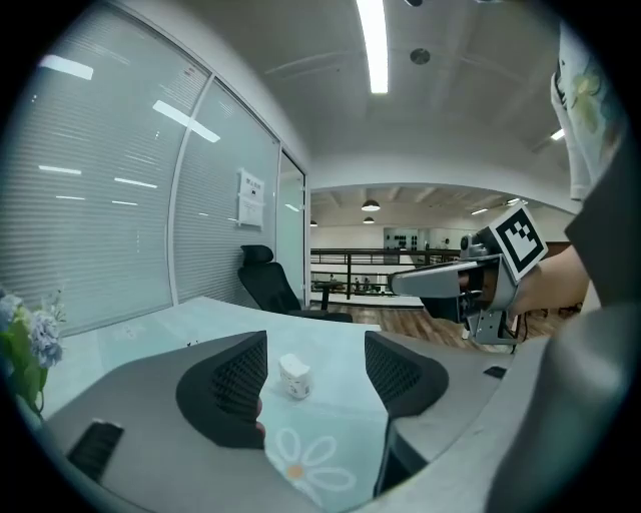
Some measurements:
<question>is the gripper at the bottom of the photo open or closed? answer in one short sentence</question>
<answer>the gripper is open.</answer>
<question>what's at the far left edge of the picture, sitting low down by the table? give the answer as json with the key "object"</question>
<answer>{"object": "flowers"}</answer>
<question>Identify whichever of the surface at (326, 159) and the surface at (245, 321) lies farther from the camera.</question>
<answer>the surface at (326, 159)</answer>
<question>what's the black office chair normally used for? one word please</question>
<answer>sitting</answer>
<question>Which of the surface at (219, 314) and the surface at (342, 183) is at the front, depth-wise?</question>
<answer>the surface at (219, 314)</answer>
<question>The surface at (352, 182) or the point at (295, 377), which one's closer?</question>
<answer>the point at (295, 377)</answer>
